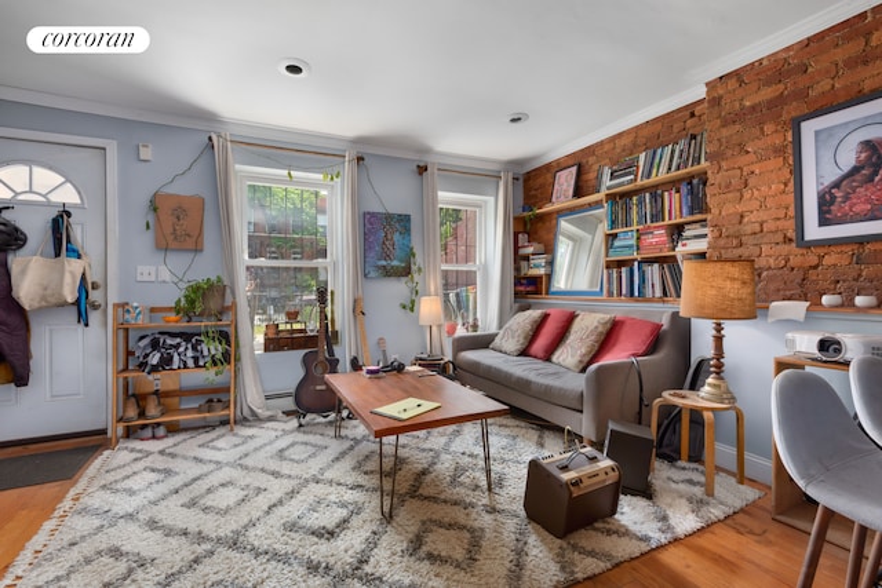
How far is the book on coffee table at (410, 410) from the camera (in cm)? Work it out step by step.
Edge pixels: (371, 412), (441, 405)
Actual span ≈ 33.1 cm
Apparent span = √((441 - 371)² + (412 - 405)²) = 70 px
Focal length ≈ 420 px
Depth = focal length · actual span / apparent span = 420 · 33.1 / 70 = 198.6 cm
